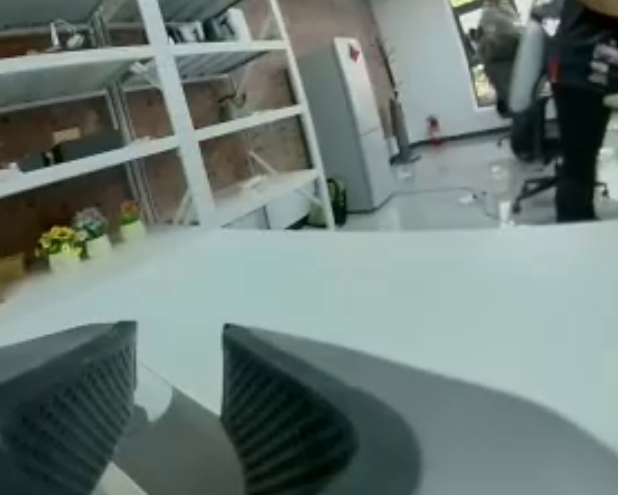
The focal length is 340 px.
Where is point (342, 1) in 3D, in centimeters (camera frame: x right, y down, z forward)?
(70.0, -327.5, 404.0)

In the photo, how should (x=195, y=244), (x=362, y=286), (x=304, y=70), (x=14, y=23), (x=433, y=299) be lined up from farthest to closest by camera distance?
(x=304, y=70) → (x=14, y=23) → (x=195, y=244) → (x=362, y=286) → (x=433, y=299)

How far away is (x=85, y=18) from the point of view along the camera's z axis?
130.8 cm

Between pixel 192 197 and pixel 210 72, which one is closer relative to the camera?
pixel 192 197

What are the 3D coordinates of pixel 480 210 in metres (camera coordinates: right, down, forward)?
(1.262, -0.221, 2.558)

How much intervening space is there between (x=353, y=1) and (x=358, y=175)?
3181mm

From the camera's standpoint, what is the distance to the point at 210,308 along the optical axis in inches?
17.25

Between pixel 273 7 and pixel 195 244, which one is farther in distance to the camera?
pixel 273 7

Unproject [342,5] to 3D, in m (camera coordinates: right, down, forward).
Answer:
(0.683, -3.179, 4.018)

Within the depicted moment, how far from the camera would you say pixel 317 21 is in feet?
11.590

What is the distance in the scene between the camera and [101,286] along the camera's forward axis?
551mm

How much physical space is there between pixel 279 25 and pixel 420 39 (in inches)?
151.64

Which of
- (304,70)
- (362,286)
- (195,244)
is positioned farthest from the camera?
(304,70)

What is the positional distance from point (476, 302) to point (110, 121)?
198.9 cm

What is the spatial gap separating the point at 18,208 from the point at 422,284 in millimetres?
1757

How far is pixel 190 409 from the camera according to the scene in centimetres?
27.0

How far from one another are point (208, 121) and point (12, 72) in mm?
1607

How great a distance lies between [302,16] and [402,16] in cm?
227.0

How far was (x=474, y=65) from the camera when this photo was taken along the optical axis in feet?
15.343

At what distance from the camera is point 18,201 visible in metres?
1.246

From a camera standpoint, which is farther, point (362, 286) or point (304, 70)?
point (304, 70)

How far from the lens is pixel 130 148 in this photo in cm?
114.0

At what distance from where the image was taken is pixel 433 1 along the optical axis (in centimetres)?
438.4
